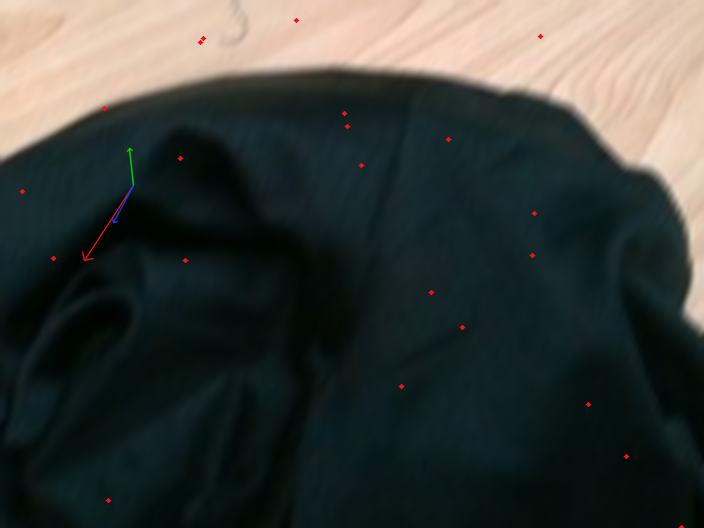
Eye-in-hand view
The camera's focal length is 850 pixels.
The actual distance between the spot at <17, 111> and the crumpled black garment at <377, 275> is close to 16.7 centimeters.
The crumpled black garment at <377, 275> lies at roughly 16.1 centimeters from the camera.
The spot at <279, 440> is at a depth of 16.7 centimeters.
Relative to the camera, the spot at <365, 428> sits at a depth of 15.4 centimeters.
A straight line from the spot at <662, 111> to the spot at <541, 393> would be 18.6 centimeters long.
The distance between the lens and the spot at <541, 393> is 15.2 centimeters.
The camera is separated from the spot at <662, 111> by 30.3 centimeters.
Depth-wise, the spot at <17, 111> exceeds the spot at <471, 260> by 11.0 centimeters.
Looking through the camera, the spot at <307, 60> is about 30.1 centimeters away.
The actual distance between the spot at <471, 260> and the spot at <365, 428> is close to 3.7 centimeters.
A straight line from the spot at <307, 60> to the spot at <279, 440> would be 17.1 centimeters long.
